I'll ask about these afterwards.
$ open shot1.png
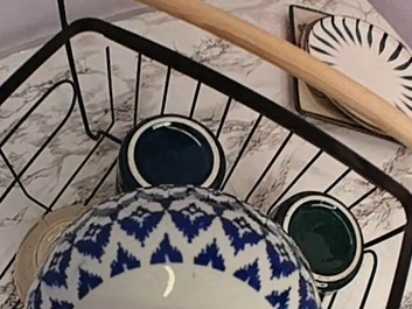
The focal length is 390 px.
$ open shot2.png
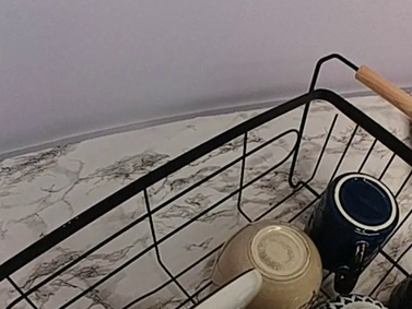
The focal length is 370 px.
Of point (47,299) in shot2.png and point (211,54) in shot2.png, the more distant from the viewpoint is point (211,54) in shot2.png.
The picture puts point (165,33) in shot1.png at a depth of 51 centimeters.
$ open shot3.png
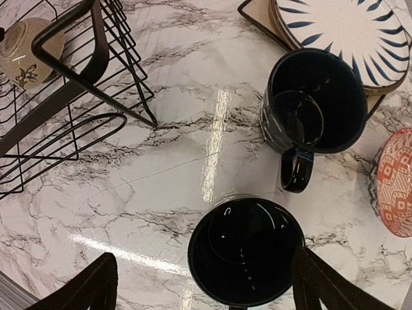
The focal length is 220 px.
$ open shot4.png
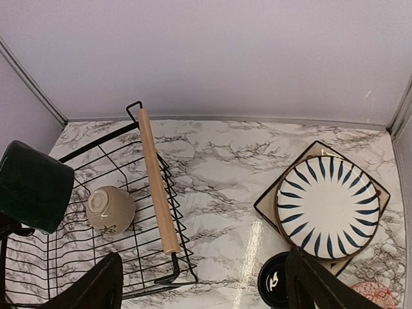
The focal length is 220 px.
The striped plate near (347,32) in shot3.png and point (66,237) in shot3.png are 46 centimeters apart.
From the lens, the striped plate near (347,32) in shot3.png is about 21 centimeters away.
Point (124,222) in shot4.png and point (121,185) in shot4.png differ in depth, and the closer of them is point (124,222) in shot4.png.
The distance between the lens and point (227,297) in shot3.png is 15 centimeters.
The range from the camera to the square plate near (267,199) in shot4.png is 40 centimeters.
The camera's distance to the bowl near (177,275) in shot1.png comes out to 10 centimeters.
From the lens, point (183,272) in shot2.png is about 40 centimeters away.
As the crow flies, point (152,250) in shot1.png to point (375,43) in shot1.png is 56 centimeters.
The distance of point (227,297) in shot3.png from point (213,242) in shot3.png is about 8 centimeters.
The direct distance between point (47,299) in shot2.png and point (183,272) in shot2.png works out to 16 centimeters.
